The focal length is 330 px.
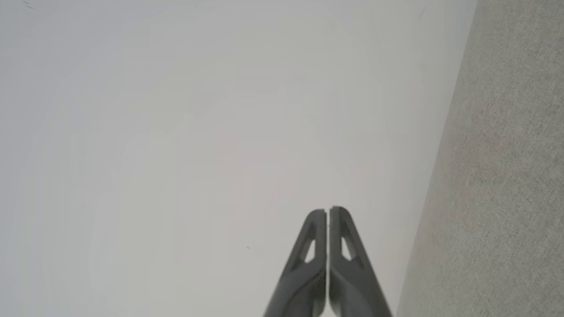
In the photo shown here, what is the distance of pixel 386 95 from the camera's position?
1.783 feet

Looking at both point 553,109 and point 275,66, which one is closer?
point 553,109

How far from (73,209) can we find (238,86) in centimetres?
39.6

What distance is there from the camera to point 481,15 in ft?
0.987

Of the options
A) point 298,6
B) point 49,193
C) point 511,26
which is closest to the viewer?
point 511,26

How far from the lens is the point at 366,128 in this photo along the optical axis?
0.568 m

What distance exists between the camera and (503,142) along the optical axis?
23.5cm

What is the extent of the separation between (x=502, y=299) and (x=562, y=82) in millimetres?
159

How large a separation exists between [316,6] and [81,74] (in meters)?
0.383

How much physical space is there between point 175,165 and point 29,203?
0.296 m

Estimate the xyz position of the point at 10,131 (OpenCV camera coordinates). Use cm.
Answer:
(-45.3, -4.6, 59.9)

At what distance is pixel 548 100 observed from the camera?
186mm

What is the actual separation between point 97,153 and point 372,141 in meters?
0.478

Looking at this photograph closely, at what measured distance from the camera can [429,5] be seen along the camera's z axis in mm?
484

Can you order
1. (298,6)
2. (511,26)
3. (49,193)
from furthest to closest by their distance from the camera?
(49,193) > (298,6) > (511,26)

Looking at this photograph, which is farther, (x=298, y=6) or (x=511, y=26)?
(x=298, y=6)

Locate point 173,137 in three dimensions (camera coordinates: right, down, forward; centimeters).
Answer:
(-18.0, -3.6, 58.5)

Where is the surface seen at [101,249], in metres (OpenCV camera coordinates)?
(-0.356, 0.180, 0.698)

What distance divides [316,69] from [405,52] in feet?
0.486

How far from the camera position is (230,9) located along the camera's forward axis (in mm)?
505

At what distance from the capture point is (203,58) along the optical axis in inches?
21.03

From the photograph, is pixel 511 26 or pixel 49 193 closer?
pixel 511 26

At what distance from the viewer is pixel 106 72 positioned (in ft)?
1.811
